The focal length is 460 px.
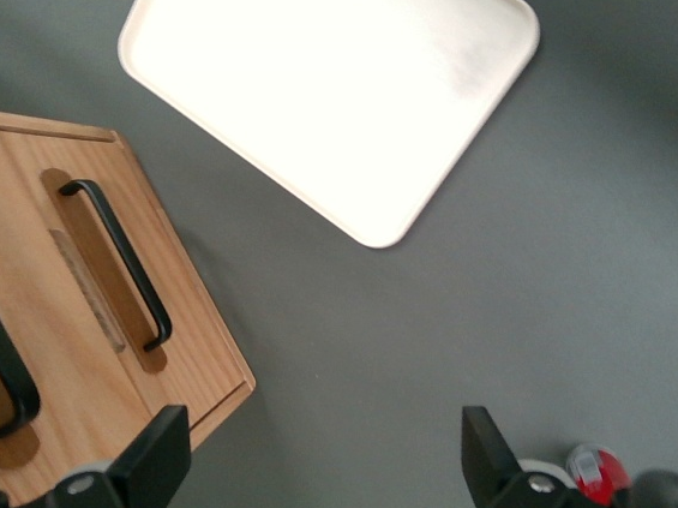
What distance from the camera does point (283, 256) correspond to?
1.703 ft

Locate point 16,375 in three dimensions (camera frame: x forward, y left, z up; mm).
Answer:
(273, 190, -71)

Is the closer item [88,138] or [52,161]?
[52,161]

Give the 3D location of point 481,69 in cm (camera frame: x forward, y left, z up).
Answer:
(43.2, -13.5, 17.4)

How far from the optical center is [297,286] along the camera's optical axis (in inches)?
20.49

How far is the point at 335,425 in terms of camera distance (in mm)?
537

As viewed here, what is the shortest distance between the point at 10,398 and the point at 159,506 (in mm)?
235

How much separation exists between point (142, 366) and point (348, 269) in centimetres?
22.2

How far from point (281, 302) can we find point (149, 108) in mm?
268

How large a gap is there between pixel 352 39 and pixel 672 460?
52.6 cm

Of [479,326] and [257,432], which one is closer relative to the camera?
[479,326]

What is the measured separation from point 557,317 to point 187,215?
1.369 feet

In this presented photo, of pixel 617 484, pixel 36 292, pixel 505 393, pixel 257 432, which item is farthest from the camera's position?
pixel 257 432

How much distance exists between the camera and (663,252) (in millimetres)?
418

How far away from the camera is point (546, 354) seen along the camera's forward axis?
1.512ft

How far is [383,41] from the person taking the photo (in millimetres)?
452

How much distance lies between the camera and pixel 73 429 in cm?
32.4

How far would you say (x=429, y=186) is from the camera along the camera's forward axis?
459 mm

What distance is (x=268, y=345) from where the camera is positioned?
0.543m

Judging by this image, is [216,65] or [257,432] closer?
[216,65]

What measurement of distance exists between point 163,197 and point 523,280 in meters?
0.411

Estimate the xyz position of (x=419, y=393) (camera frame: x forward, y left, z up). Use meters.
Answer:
(0.503, -0.088, -0.153)

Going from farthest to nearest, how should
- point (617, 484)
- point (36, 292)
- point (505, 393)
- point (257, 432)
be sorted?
1. point (257, 432)
2. point (505, 393)
3. point (617, 484)
4. point (36, 292)
